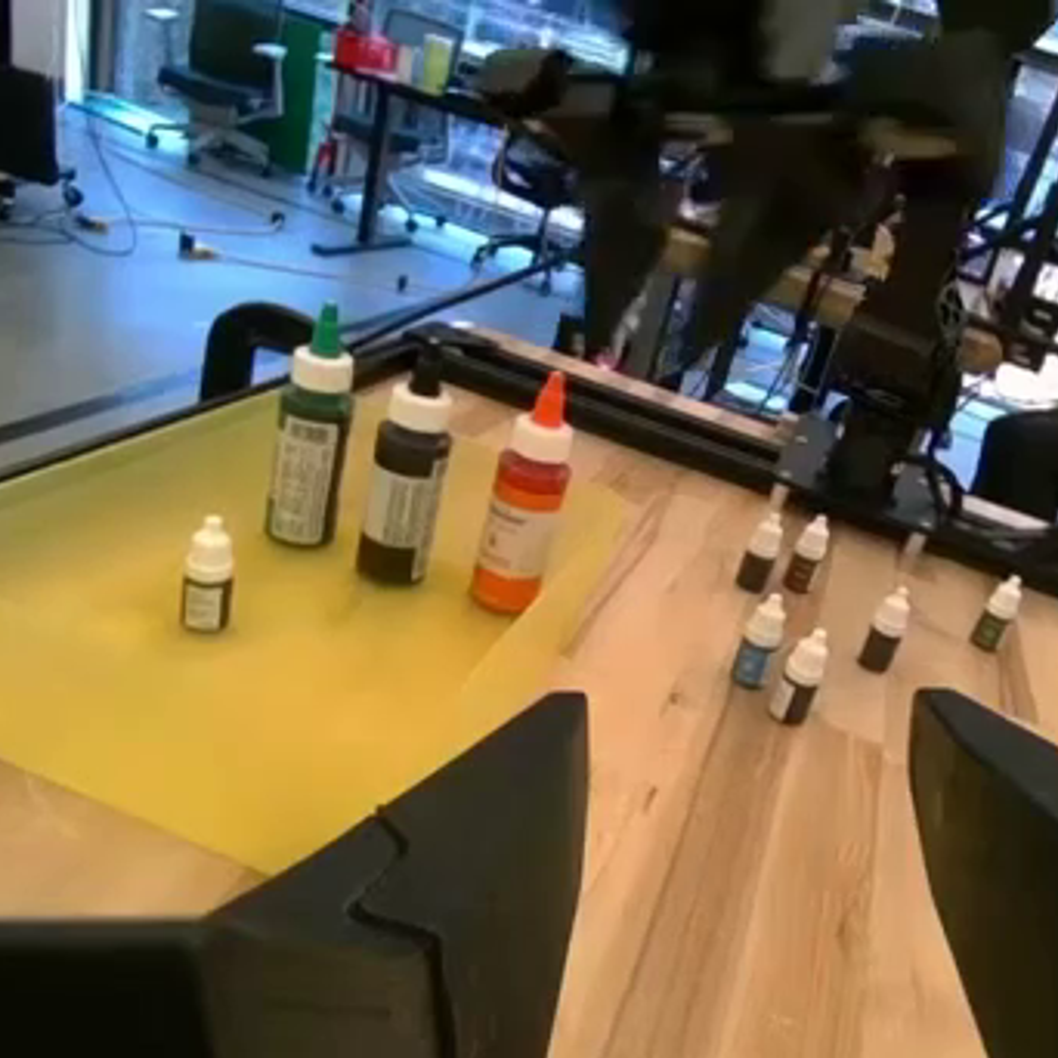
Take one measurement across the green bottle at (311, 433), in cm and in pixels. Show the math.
Physical span: about 11.8 cm
Endpoints: (300, 546), (326, 303)
Span in pixels = sqrt((326 - 300)^2 + (546 - 303)^2) = 244 px
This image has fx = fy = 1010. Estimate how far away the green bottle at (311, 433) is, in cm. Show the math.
Distance = focal length * physical span / span in pixels = 1010 * 11.8 / 244 = 48.8 cm
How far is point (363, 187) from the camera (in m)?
4.71
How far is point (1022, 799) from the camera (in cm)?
7.9
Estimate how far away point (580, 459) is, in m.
0.73
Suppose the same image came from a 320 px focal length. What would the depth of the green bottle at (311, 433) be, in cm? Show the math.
Distance = focal length * physical span / span in pixels = 320 * 11.8 / 244 = 15.5 cm
